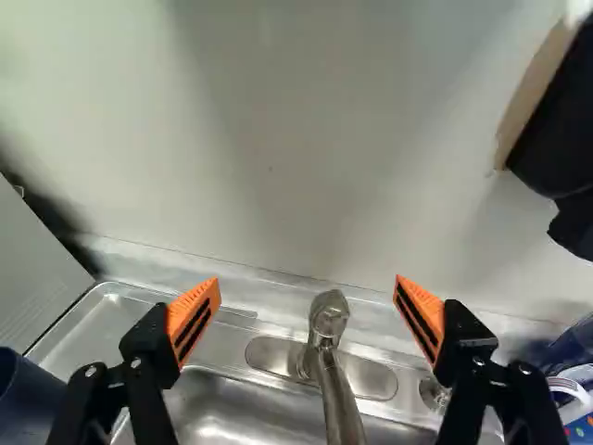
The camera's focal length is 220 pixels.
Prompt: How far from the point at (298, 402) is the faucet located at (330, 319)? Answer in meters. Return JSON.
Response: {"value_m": 0.219}

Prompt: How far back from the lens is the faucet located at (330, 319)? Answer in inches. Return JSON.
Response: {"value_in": 10.1}

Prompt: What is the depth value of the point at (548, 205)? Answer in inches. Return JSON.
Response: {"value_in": 9.3}

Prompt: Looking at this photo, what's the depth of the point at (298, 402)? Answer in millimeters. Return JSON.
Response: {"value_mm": 367}

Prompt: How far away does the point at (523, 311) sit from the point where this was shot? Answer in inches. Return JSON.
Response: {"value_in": 13.9}

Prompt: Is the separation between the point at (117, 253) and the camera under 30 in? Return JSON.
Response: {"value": true}

